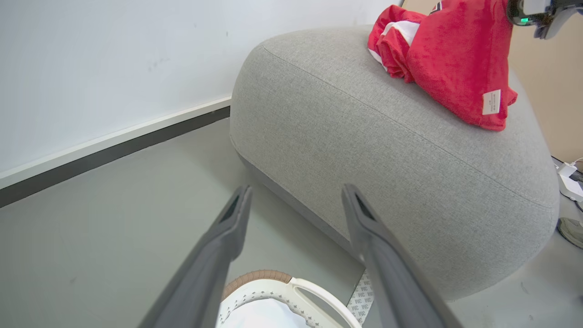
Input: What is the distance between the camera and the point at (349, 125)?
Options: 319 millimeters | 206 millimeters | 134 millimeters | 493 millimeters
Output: 319 millimeters
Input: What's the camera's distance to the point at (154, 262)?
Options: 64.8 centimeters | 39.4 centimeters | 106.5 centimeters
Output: 39.4 centimeters
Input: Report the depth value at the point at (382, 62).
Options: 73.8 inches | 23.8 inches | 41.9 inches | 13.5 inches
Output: 13.5 inches
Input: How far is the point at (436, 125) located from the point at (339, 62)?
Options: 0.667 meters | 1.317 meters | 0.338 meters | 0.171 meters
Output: 0.171 meters
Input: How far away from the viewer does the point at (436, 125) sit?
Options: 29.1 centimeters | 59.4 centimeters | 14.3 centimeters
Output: 29.1 centimeters
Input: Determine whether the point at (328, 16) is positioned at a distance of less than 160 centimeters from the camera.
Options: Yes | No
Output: Yes
